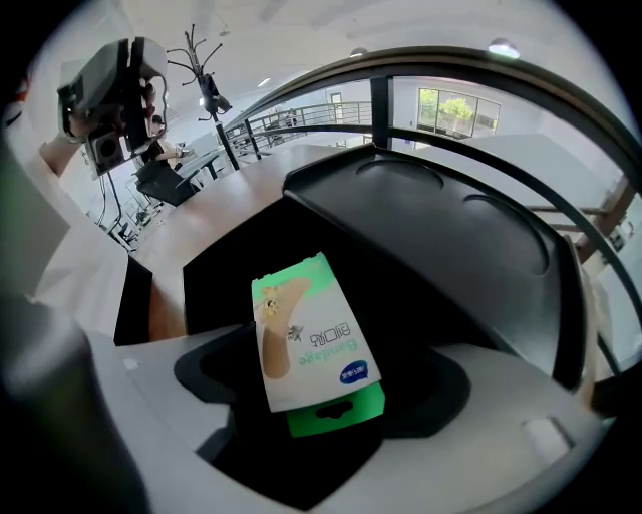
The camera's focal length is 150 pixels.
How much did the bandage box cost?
The photo doesn't show a price, so I can't tell what it cost.
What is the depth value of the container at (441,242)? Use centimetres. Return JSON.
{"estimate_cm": 8.0}
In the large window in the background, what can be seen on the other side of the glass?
Green plants
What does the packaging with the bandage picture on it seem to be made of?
It seems to be made of thin cardboard.
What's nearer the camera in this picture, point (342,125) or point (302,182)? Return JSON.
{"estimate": "point (302,182)"}
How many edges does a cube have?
Twelve edges
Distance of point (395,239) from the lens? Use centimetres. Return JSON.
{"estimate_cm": 8.9}
